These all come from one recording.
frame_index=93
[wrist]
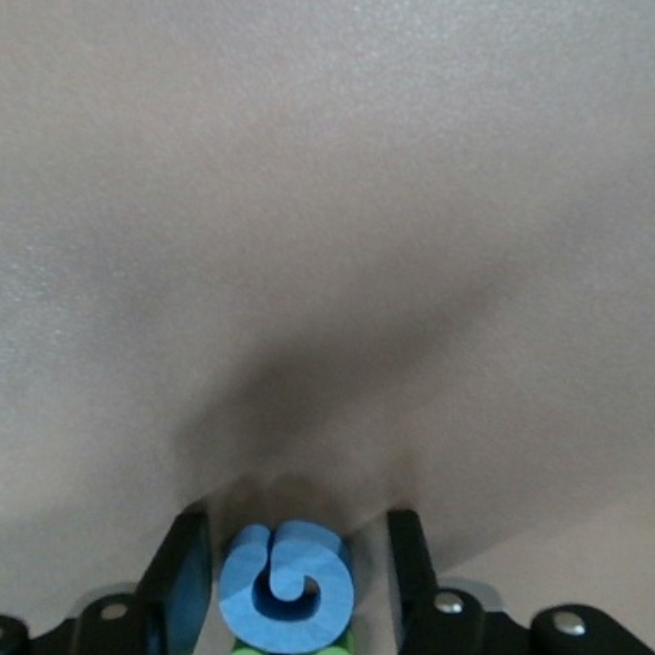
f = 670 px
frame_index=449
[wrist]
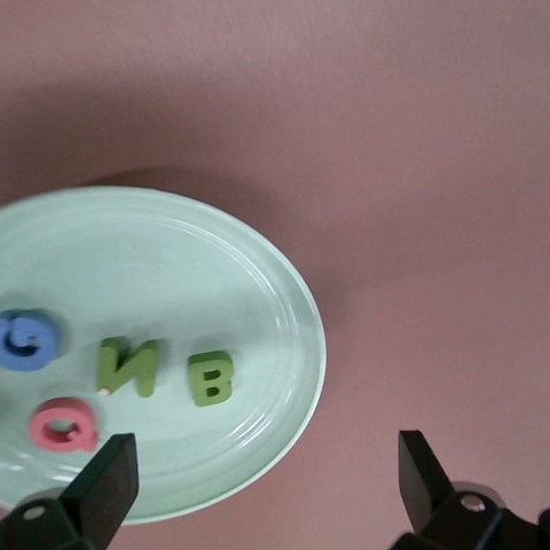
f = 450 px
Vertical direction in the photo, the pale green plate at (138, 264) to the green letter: down.
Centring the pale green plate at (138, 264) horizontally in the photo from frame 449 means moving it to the right.
